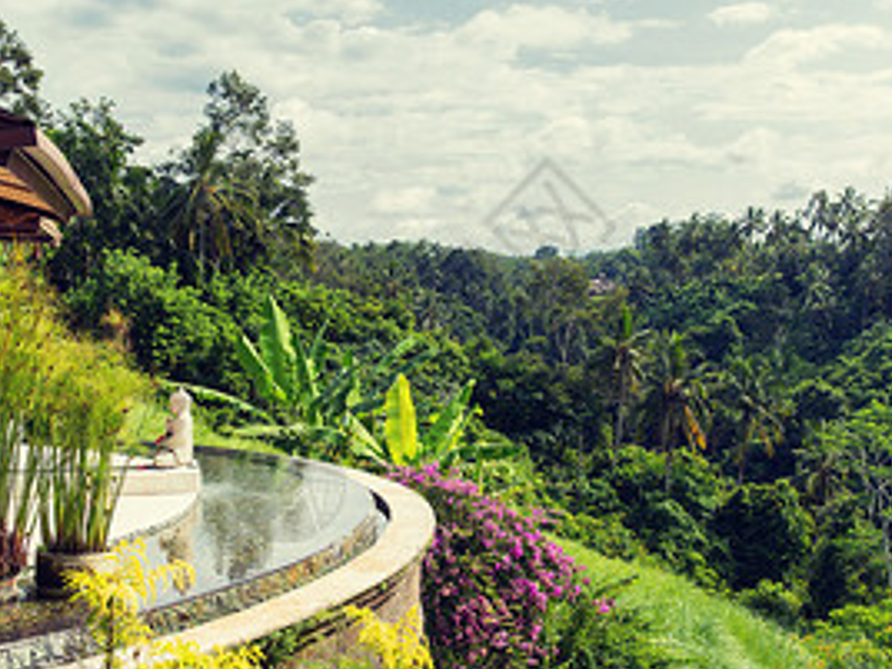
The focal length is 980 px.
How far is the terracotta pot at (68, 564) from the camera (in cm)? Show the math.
Edges: (36, 557), (114, 558)
Physical size ≈ 34.8 cm
Size in pixels = √((114 − 36)² + (558 − 557)²) = 78 px
Distance from the camera = focal length × physical size / size in pixels = 980 × 34.8 / 78 = 437.2 cm
